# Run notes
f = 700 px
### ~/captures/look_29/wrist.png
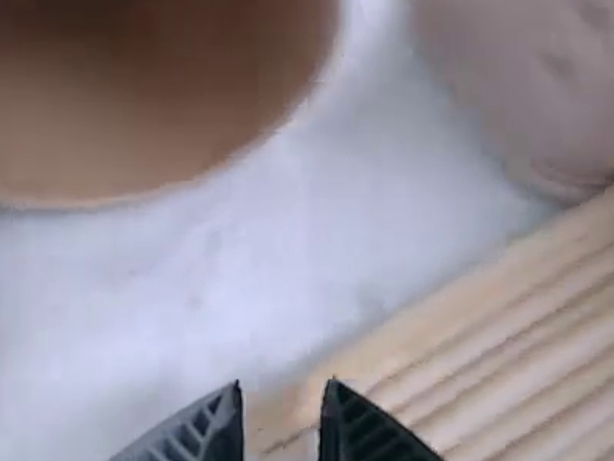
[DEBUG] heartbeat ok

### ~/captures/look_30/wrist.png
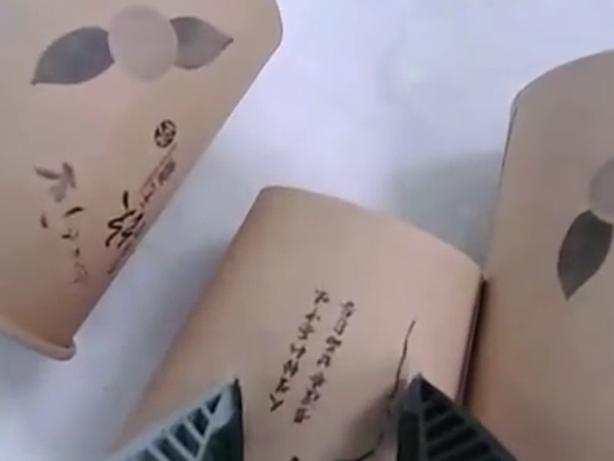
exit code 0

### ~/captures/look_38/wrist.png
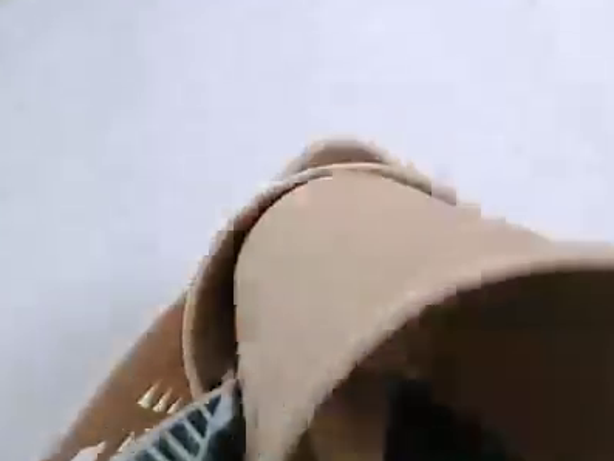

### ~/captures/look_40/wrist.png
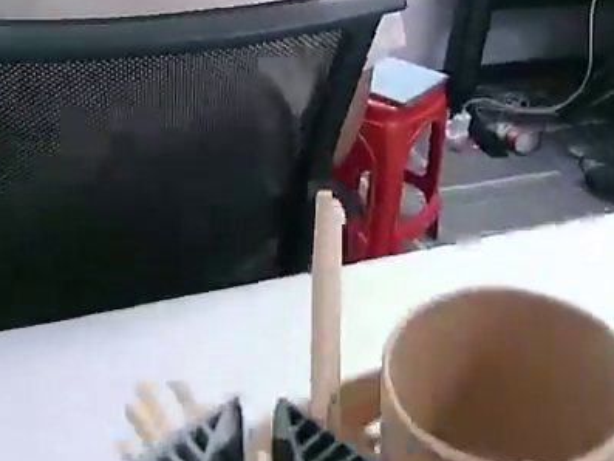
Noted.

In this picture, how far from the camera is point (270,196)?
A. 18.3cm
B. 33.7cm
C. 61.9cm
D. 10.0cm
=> C.
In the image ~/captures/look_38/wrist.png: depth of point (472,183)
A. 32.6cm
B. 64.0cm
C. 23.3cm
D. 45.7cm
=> A.
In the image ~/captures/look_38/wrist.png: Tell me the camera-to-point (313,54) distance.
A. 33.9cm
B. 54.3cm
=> A.
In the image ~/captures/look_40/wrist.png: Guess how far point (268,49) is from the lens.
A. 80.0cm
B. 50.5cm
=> B.
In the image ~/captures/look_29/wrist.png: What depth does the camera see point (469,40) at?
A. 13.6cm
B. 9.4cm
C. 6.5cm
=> A.
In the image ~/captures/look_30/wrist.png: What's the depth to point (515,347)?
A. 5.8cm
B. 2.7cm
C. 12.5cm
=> C.
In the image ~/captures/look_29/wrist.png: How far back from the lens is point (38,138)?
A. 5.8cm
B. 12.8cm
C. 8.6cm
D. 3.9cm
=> B.
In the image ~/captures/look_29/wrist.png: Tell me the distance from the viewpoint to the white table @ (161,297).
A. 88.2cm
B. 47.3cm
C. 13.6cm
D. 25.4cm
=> C.
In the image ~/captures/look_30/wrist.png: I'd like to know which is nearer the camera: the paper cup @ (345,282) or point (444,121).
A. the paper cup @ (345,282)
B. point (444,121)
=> A.
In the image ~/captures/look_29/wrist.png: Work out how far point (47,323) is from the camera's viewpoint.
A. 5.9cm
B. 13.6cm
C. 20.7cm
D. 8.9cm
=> B.
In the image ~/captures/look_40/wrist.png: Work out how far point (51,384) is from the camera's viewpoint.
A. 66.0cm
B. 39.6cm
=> B.
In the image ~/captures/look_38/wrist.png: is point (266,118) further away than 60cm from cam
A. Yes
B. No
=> B.
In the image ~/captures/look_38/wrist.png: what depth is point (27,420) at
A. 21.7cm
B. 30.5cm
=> B.
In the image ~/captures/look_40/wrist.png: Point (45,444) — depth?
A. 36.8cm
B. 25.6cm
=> A.
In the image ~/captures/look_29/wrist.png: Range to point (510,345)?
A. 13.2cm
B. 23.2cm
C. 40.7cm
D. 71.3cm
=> A.
